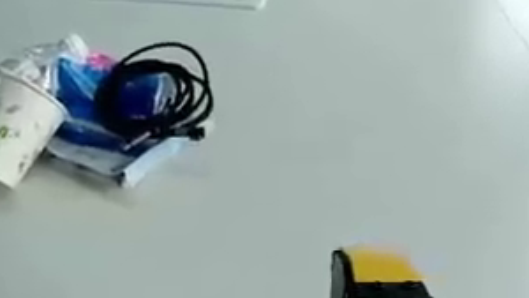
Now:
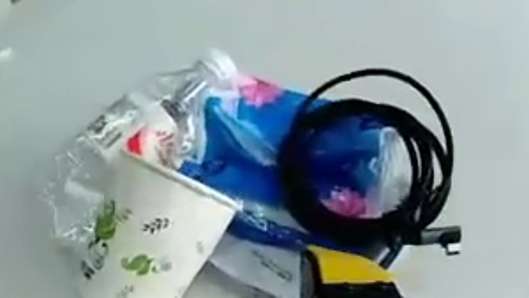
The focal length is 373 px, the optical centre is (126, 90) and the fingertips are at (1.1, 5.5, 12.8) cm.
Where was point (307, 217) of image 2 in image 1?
[108, 122]
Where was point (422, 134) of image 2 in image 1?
[187, 76]
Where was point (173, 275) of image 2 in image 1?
[21, 142]
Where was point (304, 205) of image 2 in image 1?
[108, 115]
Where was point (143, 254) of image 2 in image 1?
[4, 125]
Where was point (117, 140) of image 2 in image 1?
[1, 79]
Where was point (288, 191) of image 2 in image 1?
[101, 111]
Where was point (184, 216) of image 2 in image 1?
[29, 105]
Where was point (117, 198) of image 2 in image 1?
out of view
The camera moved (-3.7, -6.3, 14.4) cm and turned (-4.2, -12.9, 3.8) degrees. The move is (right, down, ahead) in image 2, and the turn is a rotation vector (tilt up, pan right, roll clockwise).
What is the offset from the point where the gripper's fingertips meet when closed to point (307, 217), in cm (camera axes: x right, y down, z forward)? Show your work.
Same point in image 1: (108, 122)
Lens distortion: too large to triangulate
Estimated depth ≈ 16.9 cm
Right of the camera ≈ 9.4 cm
Down from the camera ≈ 6.6 cm
Offset = (right, down, depth) - fingertips = (9.4, 6.6, 16.9) - (1.1, 5.5, 12.8) = (8.3, 1.1, 4.1) cm
Between the fingers? no
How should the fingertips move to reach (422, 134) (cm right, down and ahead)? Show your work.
Same point in image 1: (187, 76)
Lens distortion: too large to triangulate
Estimated depth ≈ 15.2 cm
Right of the camera ≈ 15.9 cm
Down from the camera ≈ 2.4 cm
Offset = (right, down, depth) - fingertips = (15.9, 2.4, 15.2) - (1.1, 5.5, 12.8) = (14.8, -3.1, 2.4) cm
Between the fingers? no
